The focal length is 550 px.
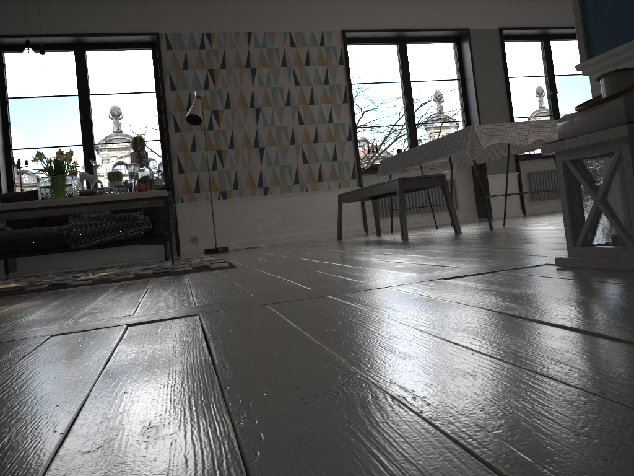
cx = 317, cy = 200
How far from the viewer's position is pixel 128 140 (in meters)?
35.9

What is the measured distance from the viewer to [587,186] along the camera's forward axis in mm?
1344

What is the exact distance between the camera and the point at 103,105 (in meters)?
35.7

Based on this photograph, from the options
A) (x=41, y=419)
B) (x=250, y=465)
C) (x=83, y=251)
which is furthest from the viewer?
(x=83, y=251)

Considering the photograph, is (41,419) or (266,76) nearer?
(41,419)

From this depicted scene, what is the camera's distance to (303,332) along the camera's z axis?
0.95 meters

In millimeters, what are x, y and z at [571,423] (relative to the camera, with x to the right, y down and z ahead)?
(203, 178, 437)

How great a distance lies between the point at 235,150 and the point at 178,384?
6.03 meters

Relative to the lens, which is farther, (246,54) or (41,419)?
(246,54)

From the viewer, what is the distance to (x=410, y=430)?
0.46 m

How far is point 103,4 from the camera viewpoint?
20.8ft

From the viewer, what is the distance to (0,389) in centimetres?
76

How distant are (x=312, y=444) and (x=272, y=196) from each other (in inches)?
245

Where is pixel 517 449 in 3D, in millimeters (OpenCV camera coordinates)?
(146, 181, 399)

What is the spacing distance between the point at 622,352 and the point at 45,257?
6.63 m

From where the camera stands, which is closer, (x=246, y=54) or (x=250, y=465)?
(x=250, y=465)

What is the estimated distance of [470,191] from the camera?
7.67 meters

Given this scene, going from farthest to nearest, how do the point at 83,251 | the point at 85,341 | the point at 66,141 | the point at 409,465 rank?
the point at 66,141 > the point at 83,251 > the point at 85,341 > the point at 409,465

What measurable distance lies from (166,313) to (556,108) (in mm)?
7898

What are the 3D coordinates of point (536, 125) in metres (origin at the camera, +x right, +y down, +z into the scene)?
(1.67, -0.57, 4.17)

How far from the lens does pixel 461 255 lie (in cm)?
216

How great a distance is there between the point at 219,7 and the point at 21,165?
32.5 meters

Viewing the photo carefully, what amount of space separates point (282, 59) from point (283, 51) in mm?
111
